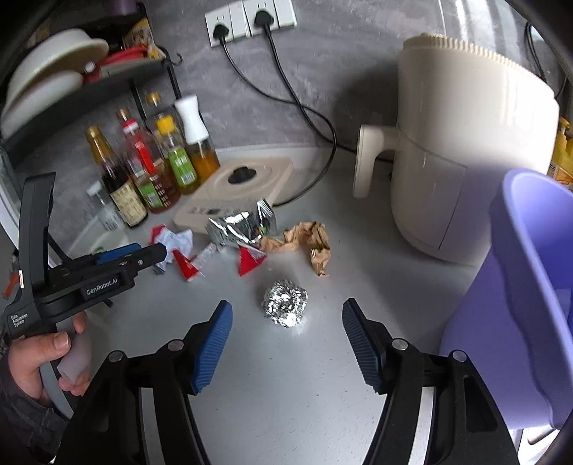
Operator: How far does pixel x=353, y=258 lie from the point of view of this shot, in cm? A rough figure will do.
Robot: 27 cm.
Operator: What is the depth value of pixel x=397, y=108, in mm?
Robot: 300 mm.
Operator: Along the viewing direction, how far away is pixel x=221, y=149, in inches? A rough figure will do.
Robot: 19 in.
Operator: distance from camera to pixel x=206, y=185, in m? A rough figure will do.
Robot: 0.41 m.
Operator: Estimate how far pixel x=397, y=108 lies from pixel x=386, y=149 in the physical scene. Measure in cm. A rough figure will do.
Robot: 15 cm.
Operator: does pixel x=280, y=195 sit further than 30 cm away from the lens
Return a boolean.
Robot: True
